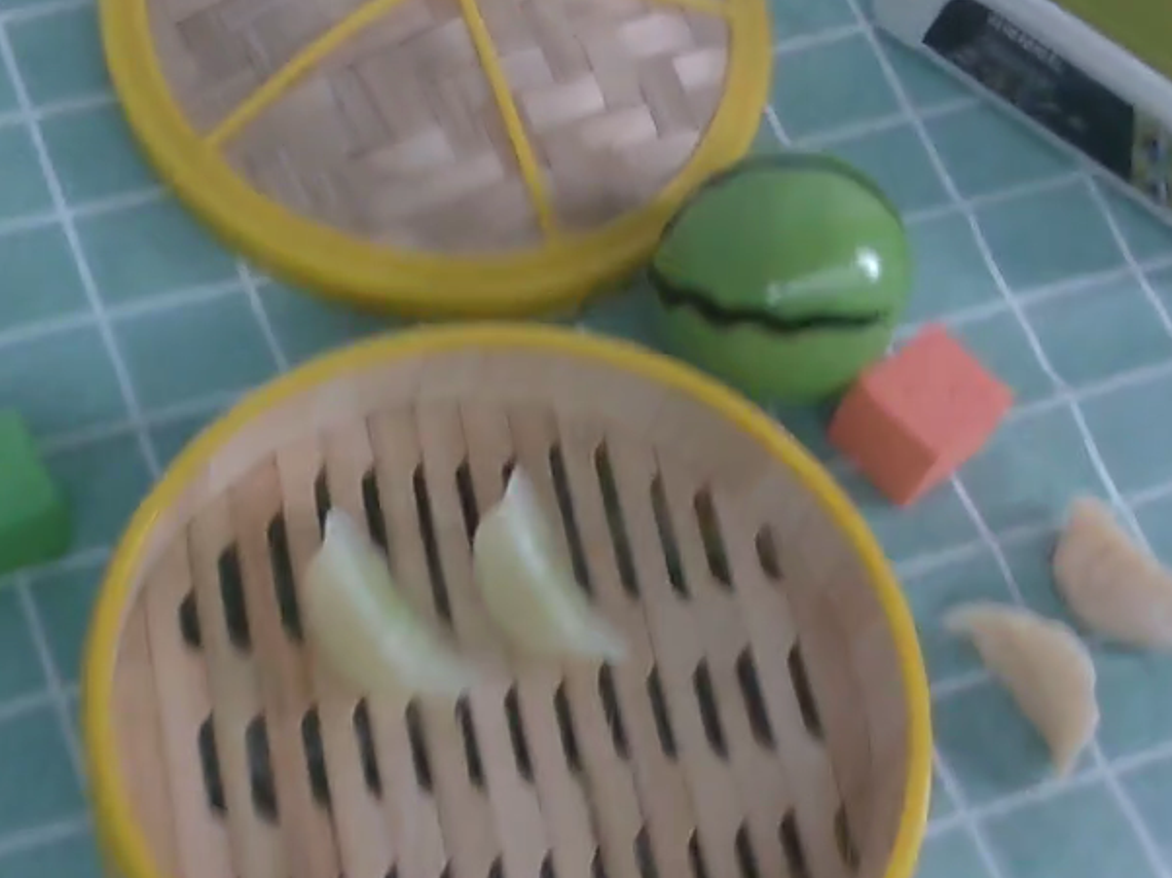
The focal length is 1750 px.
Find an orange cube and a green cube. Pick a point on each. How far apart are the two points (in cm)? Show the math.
Orange cube: pixel (925, 402), depth ≈ 51.8 cm
Green cube: pixel (0, 518), depth ≈ 48.3 cm
Offset in the image plane ≈ 26.7 cm
Depth offset = 51.8 − 48.3 = 3.5 cm
Straight-line distance = √(offset in the image plane² + depth offset²) = √(26.7² + 3.5²) = 26.9 cm
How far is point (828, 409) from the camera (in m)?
0.55
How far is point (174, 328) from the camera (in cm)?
54.5
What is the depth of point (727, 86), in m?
0.57
